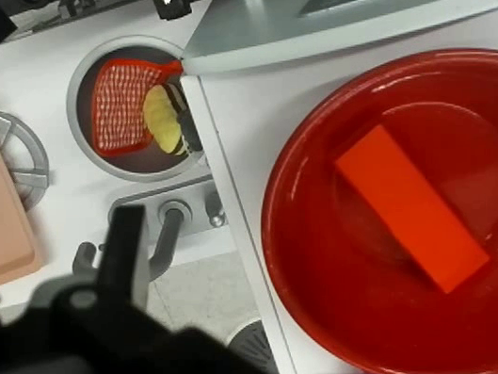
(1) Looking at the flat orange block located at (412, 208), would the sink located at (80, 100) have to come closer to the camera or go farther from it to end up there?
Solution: closer
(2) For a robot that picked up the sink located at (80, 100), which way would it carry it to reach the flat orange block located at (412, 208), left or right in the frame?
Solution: right
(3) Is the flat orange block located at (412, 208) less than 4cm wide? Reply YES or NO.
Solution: YES
